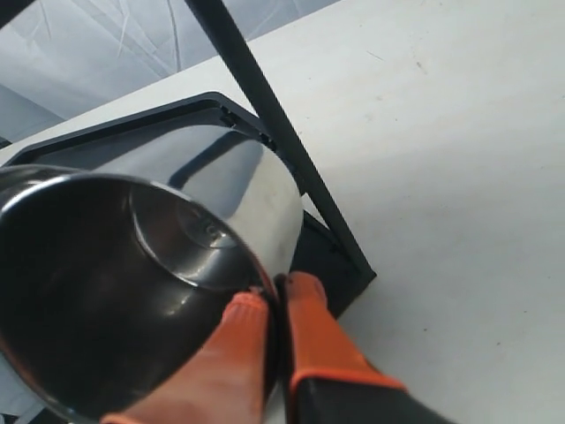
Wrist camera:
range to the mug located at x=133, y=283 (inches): 6.5
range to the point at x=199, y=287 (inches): 7.0
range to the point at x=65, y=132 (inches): 29.4
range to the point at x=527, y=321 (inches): 12.5
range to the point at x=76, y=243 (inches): 5.9
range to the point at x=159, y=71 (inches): 30.9
